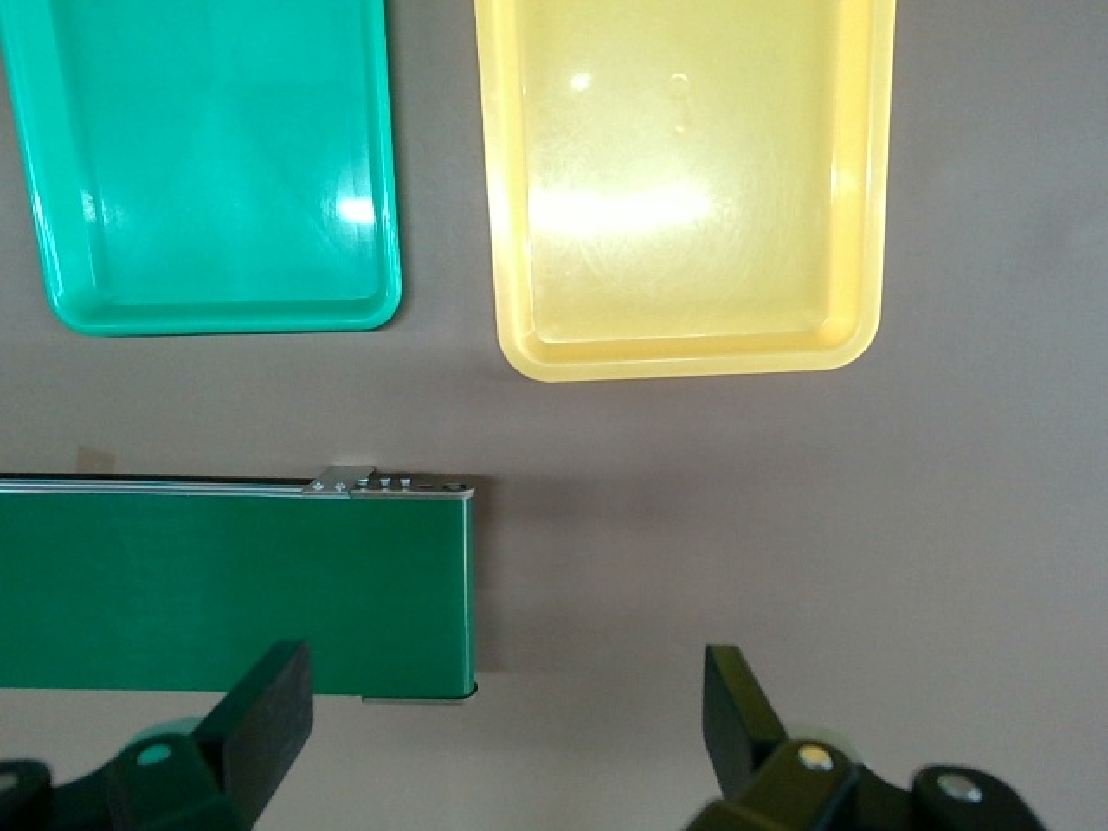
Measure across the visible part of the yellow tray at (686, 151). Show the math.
Real size ≈ 26.5 cm
Edges: (489, 190), (883, 190)
Size in the image = 883 − 489 = 394 px
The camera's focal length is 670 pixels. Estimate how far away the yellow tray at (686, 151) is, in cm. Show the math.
Distance from the camera = focal length × real size / size in the image = 670 × 26.5 / 394 = 45.1 cm
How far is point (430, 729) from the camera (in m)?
0.560
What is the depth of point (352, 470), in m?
0.506
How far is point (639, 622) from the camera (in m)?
0.536
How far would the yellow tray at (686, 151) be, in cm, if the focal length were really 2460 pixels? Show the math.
Distance from the camera = focal length × real size / size in the image = 2460 × 26.5 / 394 = 165.5 cm
